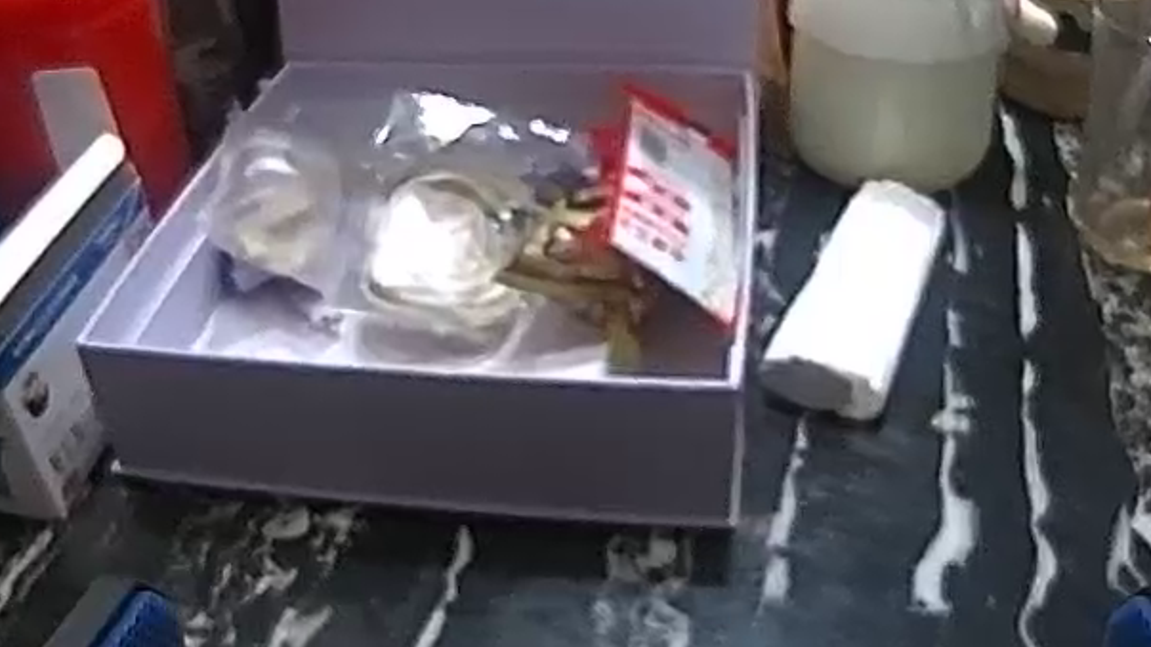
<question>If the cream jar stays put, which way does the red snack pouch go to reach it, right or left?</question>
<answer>Right</answer>
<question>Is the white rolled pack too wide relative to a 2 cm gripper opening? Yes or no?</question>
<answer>Yes</answer>
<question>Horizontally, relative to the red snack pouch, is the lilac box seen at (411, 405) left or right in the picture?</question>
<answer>Left</answer>
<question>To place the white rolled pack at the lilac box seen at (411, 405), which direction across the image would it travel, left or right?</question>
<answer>Left</answer>
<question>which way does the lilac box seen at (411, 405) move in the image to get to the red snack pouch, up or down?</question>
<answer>Up</answer>
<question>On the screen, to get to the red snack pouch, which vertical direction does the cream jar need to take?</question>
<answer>Down</answer>
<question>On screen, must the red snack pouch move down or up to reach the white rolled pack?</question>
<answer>Down</answer>
